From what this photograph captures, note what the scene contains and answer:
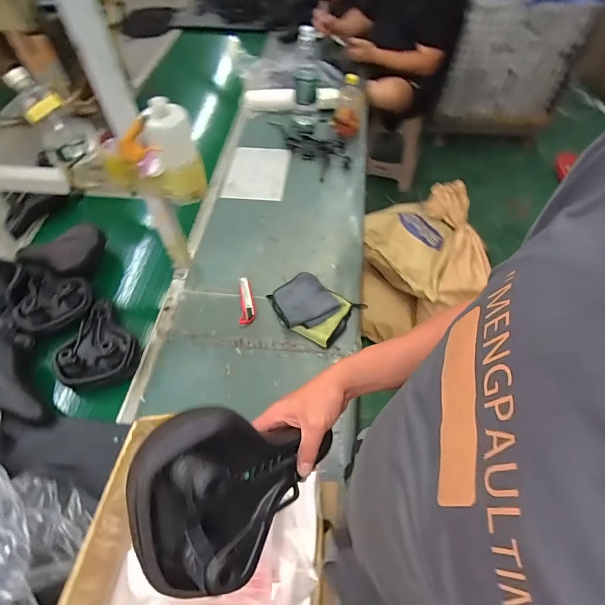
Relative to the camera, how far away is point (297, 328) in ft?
3.182

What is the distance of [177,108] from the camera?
792 millimetres

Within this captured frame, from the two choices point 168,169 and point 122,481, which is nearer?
point 122,481

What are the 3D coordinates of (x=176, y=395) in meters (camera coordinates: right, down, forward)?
(-0.294, 0.217, 0.886)

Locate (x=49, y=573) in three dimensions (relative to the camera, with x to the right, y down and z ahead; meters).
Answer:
(-0.384, 0.412, 0.575)

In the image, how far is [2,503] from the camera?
0.566m

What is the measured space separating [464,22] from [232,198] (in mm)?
1798

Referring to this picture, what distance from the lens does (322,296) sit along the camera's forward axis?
3.310ft

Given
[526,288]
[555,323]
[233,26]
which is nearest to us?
[555,323]

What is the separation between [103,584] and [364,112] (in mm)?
1603

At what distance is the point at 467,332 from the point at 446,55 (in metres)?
2.225

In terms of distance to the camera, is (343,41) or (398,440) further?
(343,41)

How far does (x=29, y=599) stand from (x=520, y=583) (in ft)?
1.928

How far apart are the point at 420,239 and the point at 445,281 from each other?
0.203 meters

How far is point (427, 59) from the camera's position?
188.5 cm

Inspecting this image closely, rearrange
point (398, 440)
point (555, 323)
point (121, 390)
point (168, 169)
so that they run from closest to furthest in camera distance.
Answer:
point (555, 323), point (398, 440), point (168, 169), point (121, 390)

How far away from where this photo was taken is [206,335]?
3.222 ft

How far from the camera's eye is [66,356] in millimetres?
849

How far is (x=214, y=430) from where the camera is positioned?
371 mm

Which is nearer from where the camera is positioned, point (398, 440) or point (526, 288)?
point (526, 288)

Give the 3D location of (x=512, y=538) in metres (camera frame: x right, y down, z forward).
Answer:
(0.113, 0.127, 0.203)

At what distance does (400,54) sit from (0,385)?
6.659ft

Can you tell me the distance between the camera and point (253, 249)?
1152 millimetres
